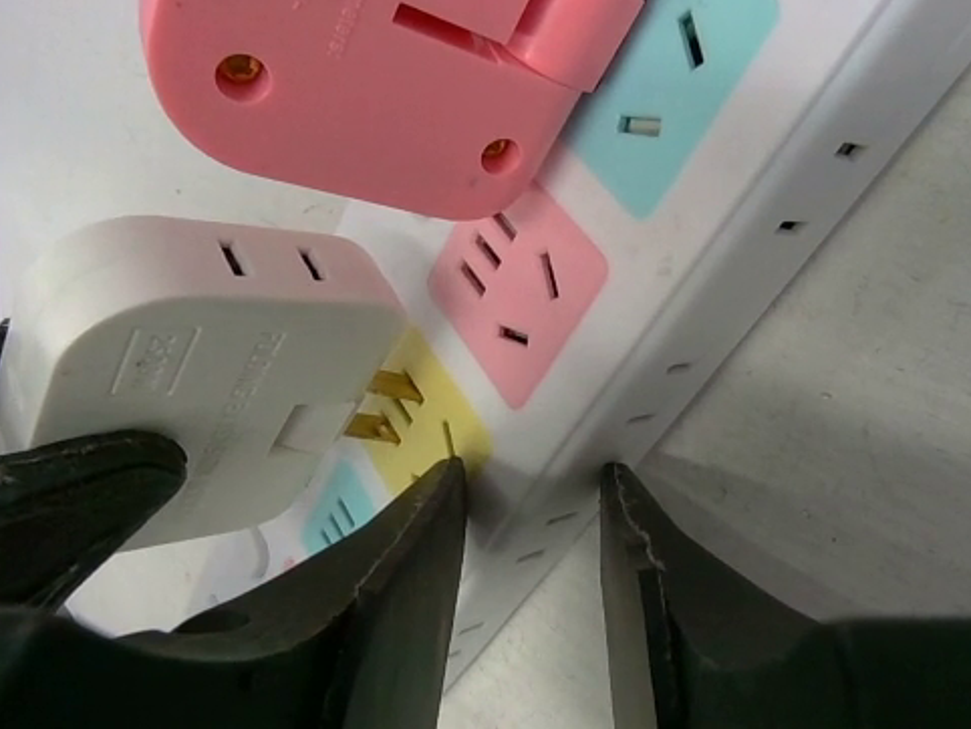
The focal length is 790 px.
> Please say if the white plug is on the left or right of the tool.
Left.
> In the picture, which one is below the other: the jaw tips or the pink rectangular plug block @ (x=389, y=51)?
In the picture, the jaw tips are below the pink rectangular plug block @ (x=389, y=51).
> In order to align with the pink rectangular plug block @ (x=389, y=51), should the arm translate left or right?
It's left for the pink rectangular plug block @ (x=389, y=51).
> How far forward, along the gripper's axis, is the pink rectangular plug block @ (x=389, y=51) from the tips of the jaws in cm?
Something like 1.1 cm.
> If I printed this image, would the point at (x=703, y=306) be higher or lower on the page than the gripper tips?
In the image, the point at (x=703, y=306) appears higher than the gripper tips.
